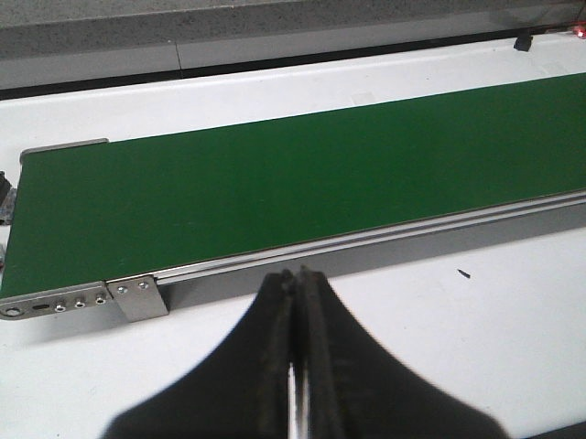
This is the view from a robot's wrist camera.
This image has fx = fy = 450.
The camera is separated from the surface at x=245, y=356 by 7.7 centimeters.
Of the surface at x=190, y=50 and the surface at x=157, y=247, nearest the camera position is the surface at x=157, y=247.
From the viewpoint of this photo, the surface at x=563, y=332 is 39.0 centimeters away.
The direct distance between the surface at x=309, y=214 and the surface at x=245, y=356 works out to 30.3 centimeters.
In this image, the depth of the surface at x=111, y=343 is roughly 37.8 centimeters.
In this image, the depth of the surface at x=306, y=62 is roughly 62.5 centimeters.
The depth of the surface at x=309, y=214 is 37.9 centimeters.
